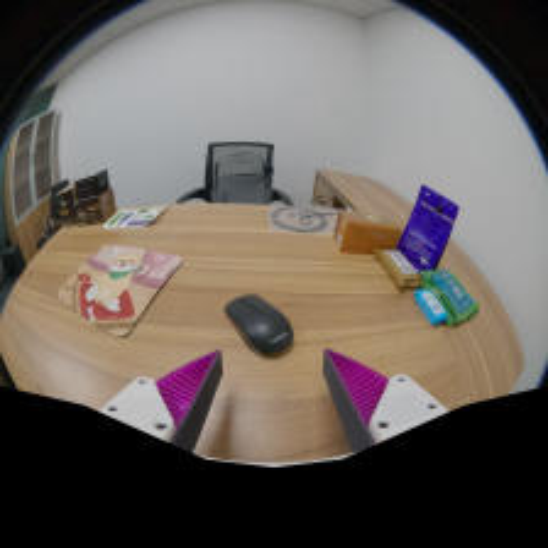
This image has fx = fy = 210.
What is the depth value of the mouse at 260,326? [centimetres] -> ~25.8 centimetres
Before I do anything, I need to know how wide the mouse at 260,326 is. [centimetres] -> ~5.4 centimetres
